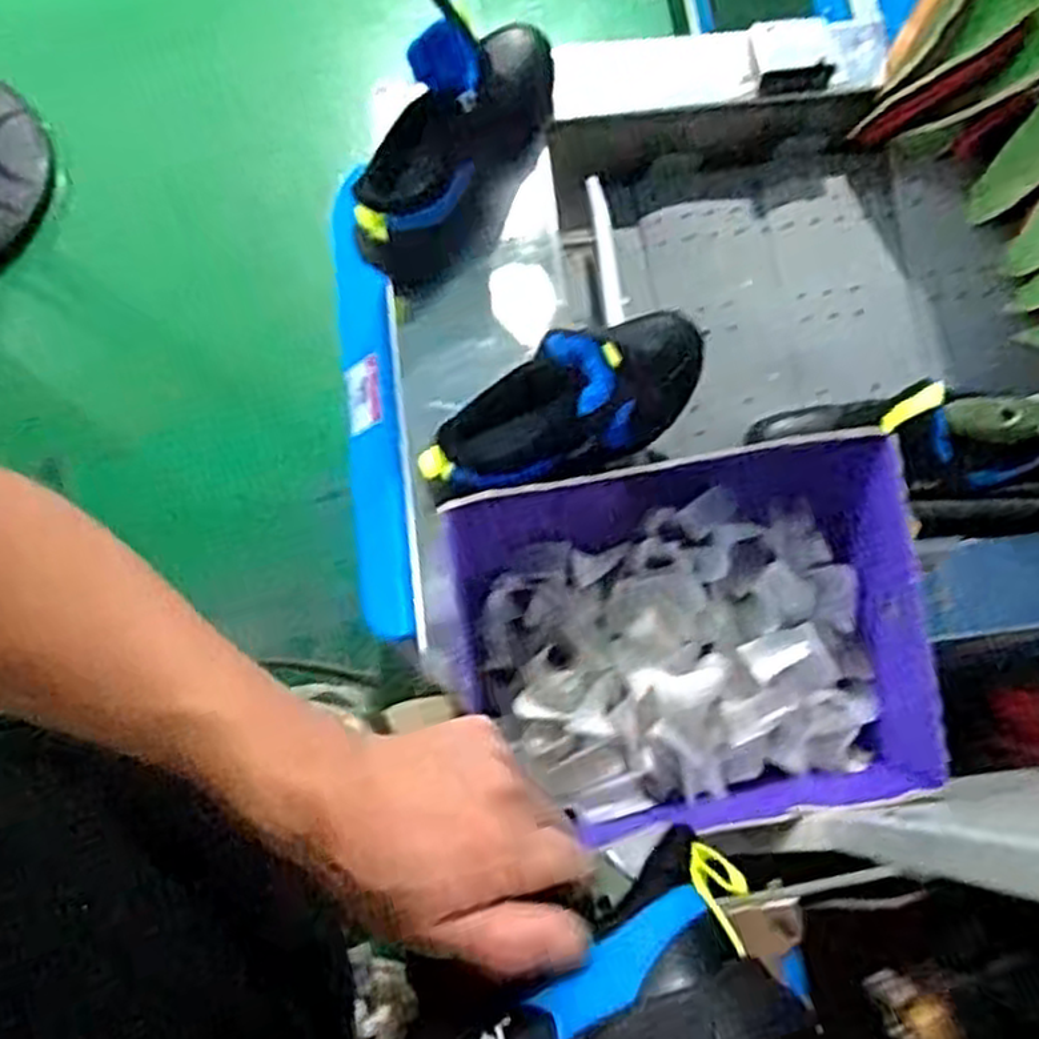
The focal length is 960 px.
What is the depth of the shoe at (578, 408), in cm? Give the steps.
Opposite edges: (435, 433), (700, 375)
Physical size across the line of sight ≈ 21.1 cm
Size in pixels = √((700 − 435)² + (433 − 375)²) = 271 px
Depth = focal length × physical size ÷ size in pixels = 960 × 21.1 ÷ 271 = 74.7 cm
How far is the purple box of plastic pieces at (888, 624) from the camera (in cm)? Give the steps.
Opposite edges: (459, 679), (921, 599)
Physical size across the line of sight ≈ 35.0 cm
Size in pixels = √((921 − 459)² + (679 − 599)²) = 469 px
Depth = focal length × physical size ÷ size in pixels = 960 × 35.0 ÷ 469 = 71.6 cm
